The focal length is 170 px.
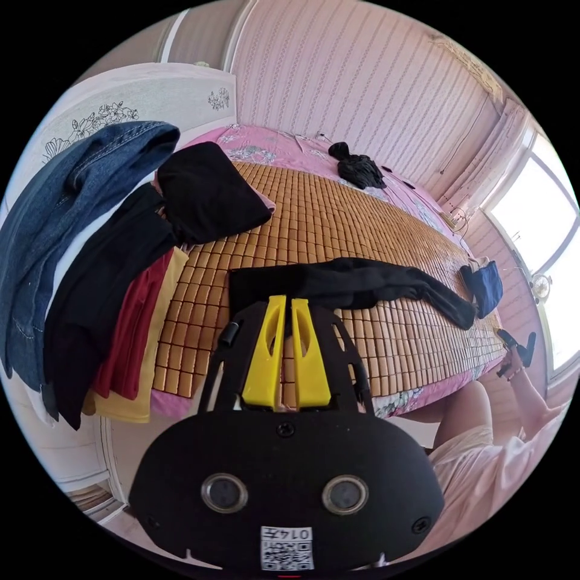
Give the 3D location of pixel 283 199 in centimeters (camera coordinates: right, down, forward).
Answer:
(-3.5, -33.9, 54.4)

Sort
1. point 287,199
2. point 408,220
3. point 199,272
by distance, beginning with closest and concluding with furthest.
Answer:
point 199,272 < point 287,199 < point 408,220

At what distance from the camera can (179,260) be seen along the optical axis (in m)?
0.266

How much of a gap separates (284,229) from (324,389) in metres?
0.462

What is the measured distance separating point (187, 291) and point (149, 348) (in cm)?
14.2

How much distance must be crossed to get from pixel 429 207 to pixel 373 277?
1.559 meters

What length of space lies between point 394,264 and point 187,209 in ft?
2.036

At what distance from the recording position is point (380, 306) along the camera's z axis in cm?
41.1

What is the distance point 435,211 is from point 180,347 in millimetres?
2064

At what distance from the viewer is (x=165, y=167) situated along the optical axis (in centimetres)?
32.3

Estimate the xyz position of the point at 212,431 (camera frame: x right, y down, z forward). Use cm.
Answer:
(-2.7, 4.6, 4.3)

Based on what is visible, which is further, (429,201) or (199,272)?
(429,201)

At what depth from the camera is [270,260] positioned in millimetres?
396

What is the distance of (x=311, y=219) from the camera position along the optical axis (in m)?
0.518

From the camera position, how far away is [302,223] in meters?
0.496

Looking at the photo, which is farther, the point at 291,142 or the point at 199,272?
the point at 291,142

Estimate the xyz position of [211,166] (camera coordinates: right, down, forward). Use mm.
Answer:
(-237, -374, 374)

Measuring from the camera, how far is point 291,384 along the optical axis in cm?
27.8

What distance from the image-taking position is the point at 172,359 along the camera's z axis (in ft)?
0.809

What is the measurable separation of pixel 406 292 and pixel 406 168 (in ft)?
7.141

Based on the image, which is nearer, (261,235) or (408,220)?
(261,235)

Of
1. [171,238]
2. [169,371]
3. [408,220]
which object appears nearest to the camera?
[171,238]

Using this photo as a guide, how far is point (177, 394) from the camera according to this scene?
0.224 metres
